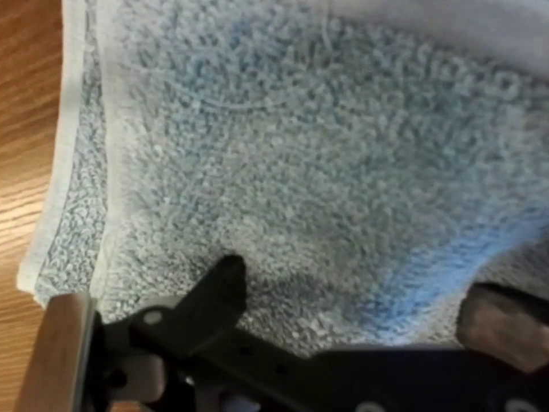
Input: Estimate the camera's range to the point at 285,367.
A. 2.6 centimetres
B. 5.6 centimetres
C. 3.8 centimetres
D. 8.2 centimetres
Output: D
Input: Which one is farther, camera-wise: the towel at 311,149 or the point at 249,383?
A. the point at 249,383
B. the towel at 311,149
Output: B
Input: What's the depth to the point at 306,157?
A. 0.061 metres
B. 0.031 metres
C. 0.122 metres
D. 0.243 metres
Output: C
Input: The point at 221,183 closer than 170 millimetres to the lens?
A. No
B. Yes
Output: B
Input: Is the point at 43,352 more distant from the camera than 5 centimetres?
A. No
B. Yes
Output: B
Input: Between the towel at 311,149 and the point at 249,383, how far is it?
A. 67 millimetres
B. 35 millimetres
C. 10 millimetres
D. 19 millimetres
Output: A
